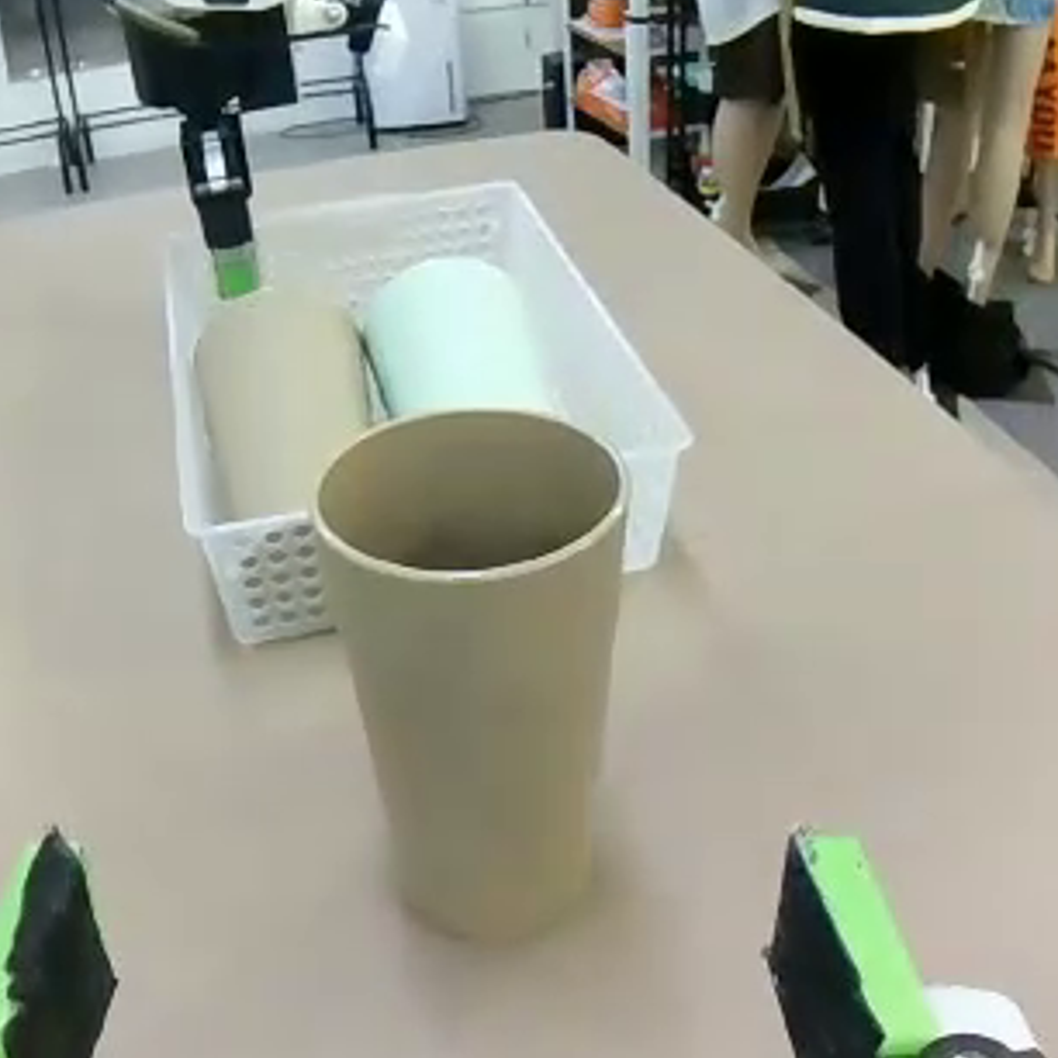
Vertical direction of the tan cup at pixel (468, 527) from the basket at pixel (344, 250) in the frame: down
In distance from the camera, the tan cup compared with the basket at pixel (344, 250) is closer.
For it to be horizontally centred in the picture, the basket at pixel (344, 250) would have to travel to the right.
